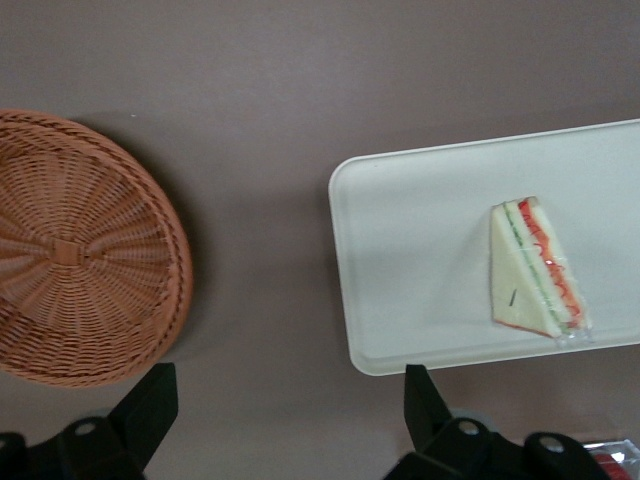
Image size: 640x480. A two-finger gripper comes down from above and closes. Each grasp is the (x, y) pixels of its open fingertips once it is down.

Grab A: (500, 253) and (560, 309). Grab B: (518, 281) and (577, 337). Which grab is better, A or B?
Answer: B

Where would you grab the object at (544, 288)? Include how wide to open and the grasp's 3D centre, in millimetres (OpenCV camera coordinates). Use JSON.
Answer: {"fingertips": [[515, 340], [592, 305]], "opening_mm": 79, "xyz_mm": [227, 77, 379]}

